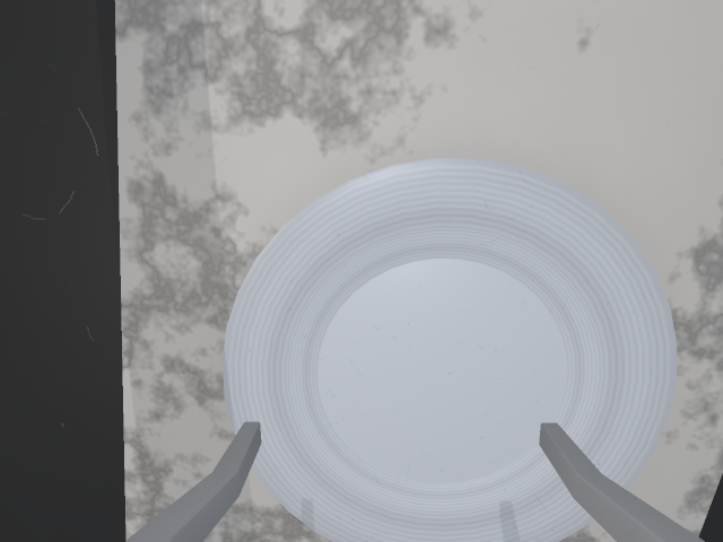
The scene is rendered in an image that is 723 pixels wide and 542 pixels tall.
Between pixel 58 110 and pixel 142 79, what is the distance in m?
0.05

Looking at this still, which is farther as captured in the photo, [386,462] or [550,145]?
[386,462]

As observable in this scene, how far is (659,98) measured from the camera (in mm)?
217

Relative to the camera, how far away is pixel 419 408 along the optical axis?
0.26 metres

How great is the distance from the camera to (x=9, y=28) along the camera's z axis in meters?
0.23

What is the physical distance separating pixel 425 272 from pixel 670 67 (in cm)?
16.1

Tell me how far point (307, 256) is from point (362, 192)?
4.6 centimetres

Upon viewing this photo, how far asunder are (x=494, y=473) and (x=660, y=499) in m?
0.11

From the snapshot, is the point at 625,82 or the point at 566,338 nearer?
the point at 625,82

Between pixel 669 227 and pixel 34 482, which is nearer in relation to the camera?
pixel 669 227

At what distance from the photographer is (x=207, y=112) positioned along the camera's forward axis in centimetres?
22.9

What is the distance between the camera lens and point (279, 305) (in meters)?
0.24

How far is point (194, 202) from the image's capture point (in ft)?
0.79

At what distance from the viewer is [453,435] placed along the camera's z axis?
263 millimetres

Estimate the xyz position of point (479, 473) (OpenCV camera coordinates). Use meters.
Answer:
(0.075, 0.129, 0.269)

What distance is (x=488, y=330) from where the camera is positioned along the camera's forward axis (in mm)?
246

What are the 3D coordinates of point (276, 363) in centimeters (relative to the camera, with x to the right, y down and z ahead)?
(-5.1, 5.5, 25.0)
